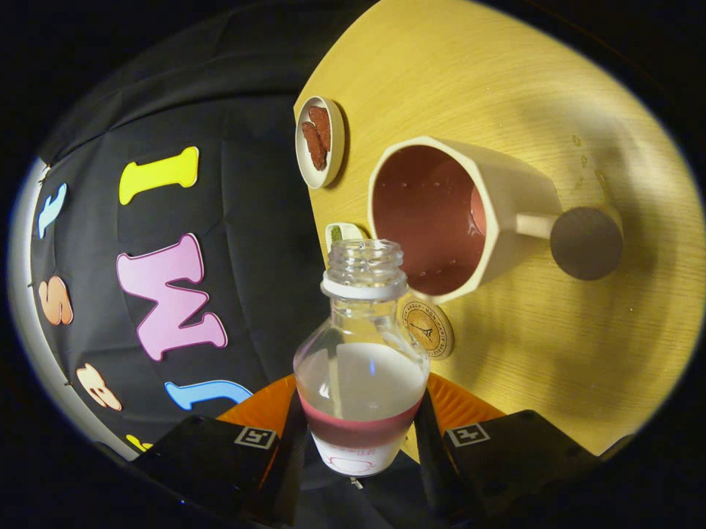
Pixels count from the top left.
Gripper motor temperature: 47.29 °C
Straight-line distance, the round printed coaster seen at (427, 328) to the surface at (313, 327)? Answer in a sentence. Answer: The segment joining the round printed coaster seen at (427, 328) and the surface at (313, 327) has a length of 44.6 cm.
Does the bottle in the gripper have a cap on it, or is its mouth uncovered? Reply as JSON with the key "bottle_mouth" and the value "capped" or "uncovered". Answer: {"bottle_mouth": "uncovered"}
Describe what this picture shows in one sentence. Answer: A gripper holds a clear plastic bottle near a large mug on a light wooden table, with small dishes nearby and colorful letters on a black cloth.
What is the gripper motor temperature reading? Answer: The gripper motor temperature reads 47.29 °C.
